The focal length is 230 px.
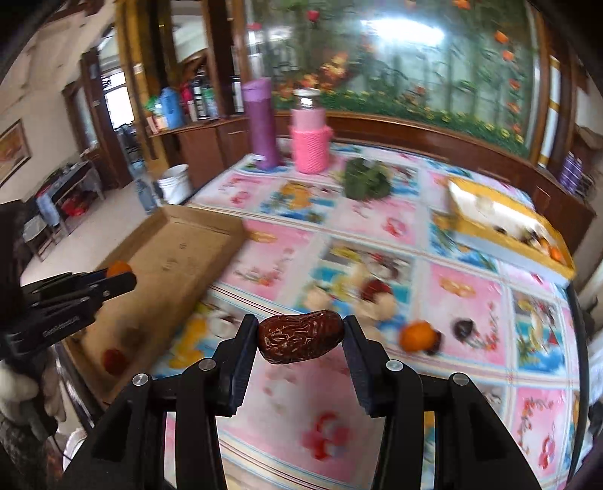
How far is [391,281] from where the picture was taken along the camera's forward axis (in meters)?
0.267

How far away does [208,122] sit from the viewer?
4.307 ft

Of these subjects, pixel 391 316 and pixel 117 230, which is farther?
pixel 117 230

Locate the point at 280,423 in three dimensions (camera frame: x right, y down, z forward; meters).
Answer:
(-0.015, 0.144, 0.166)

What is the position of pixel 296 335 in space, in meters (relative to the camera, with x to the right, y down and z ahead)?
(-0.001, 0.035, 0.104)

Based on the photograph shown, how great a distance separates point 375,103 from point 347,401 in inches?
54.25

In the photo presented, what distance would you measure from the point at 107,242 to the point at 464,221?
8.564 feet

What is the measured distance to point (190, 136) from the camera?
54.31 inches

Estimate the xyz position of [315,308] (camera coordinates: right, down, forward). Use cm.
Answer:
(1.7, 4.9, 23.2)

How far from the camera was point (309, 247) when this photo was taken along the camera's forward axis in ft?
1.049

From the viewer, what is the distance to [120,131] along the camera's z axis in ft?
8.943

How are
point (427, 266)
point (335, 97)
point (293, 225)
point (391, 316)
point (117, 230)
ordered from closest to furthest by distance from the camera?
1. point (391, 316)
2. point (427, 266)
3. point (293, 225)
4. point (335, 97)
5. point (117, 230)

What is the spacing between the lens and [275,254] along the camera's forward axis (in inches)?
12.46

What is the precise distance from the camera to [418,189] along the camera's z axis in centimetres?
42.0

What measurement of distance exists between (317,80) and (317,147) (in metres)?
0.986

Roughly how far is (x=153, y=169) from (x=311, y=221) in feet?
7.656

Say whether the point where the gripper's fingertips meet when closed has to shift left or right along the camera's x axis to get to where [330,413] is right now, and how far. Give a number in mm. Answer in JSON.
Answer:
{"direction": "right", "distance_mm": 28}

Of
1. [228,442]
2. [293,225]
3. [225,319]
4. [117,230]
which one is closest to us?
[228,442]

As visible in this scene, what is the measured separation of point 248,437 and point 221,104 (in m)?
1.743

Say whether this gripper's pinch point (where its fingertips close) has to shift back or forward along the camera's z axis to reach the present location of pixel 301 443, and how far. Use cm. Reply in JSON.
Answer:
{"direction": "forward", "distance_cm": 2.3}

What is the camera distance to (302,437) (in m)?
0.156

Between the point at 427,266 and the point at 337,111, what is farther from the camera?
the point at 337,111

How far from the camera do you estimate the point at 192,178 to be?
1.684 metres

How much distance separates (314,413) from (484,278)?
0.936ft

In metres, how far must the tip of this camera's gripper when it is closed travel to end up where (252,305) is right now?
0.143

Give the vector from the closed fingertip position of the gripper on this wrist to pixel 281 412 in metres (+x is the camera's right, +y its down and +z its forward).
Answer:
(-0.016, 0.100, 0.045)

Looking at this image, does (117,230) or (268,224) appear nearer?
(268,224)
